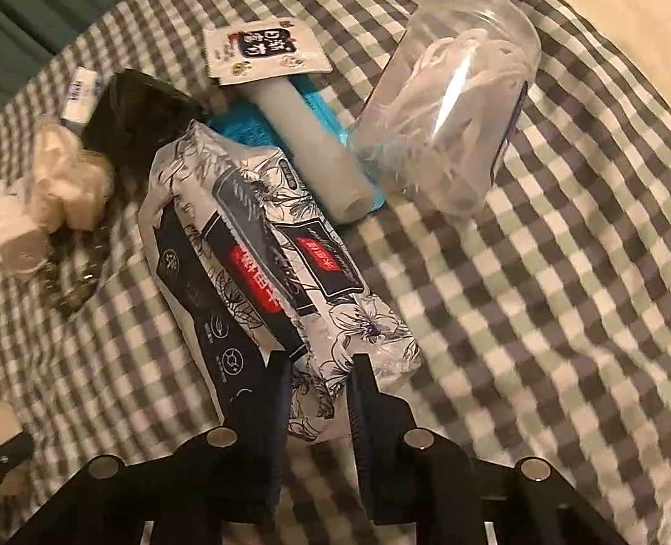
**how far is the spot at pixel (92,303) from the spot at pixel (327,181) in real life
Give it in centimetres. Roughly is fine.**
15 centimetres

**I'm trying to figure out if the spot at pixel (638,232) or the spot at pixel (92,303) is closer to the camera. Which?**
the spot at pixel (638,232)

**Depth estimate for the spot at pixel (371,244), please. Give it in centimetres. Roughly is fine.**
17 centimetres

**What's the depth of the spot at pixel (131,46) in this frame (centimetres)? Roughly is fine.**
25 centimetres

